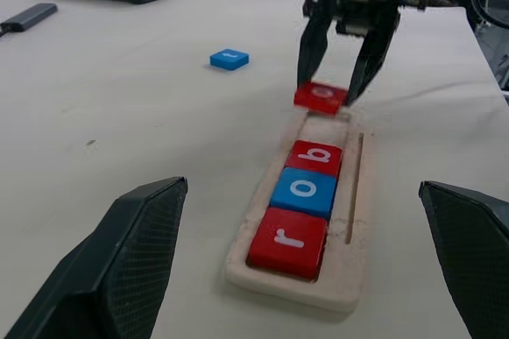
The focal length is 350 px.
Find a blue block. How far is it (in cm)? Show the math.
Location: (229, 58)
Edge pixels: (209, 60), (248, 60)
Apparent size = 248 - 209 = 39 px
Physical size: about 4.0 cm
Depth = focal length * physical size / apparent size = 350 * 4.0 / 39 = 35.9 cm
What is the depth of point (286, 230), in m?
0.160
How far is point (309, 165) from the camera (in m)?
0.202
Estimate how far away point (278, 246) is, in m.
0.152
